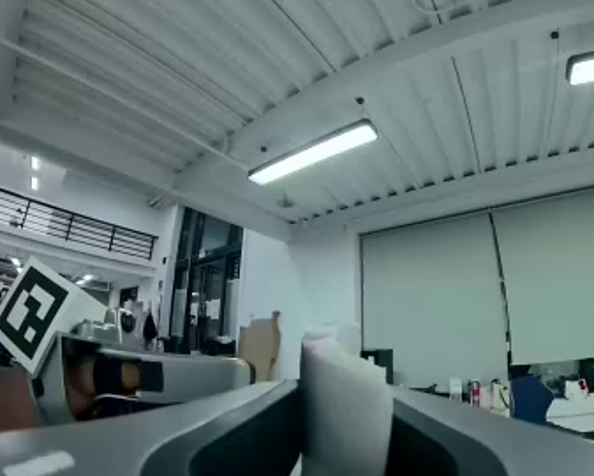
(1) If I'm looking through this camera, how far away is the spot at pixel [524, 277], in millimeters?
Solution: 2331 mm, roughly.
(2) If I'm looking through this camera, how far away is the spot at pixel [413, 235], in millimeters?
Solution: 3404 mm, roughly.
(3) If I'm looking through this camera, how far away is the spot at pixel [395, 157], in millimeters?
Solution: 2655 mm, roughly.
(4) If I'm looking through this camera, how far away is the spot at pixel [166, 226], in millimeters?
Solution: 8992 mm, roughly.
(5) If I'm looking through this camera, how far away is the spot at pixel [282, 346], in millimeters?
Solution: 4122 mm, roughly.
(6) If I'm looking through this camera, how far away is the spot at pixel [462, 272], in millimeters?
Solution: 2834 mm, roughly.
